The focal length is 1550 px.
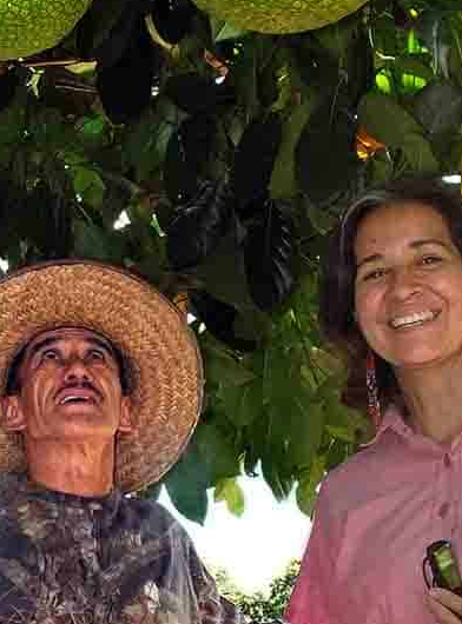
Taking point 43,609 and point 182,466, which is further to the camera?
point 182,466

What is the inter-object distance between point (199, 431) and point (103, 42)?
92 cm

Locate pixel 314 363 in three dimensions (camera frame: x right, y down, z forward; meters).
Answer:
(0.13, 0.08, 2.44)

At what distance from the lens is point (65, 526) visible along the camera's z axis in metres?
1.92

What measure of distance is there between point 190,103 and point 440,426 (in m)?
0.46

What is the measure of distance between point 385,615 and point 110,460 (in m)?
0.55

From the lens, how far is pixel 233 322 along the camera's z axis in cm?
207

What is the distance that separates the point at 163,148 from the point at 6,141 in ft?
0.71

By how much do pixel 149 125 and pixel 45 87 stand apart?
0.22m

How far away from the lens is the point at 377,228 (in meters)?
1.84

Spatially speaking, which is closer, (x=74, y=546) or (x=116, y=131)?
(x=74, y=546)

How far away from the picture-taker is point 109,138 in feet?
7.73

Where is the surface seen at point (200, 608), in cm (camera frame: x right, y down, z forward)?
(-4, 38, 203)

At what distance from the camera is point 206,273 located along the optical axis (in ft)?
5.78

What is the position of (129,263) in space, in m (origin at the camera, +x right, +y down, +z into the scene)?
(-0.16, -0.07, 2.35)

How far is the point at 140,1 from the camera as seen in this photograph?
5.33ft

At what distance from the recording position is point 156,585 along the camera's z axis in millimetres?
1923

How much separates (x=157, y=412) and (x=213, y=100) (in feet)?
1.94

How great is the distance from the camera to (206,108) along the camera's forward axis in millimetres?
1723

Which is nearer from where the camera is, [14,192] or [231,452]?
[14,192]

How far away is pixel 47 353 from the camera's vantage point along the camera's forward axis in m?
2.13
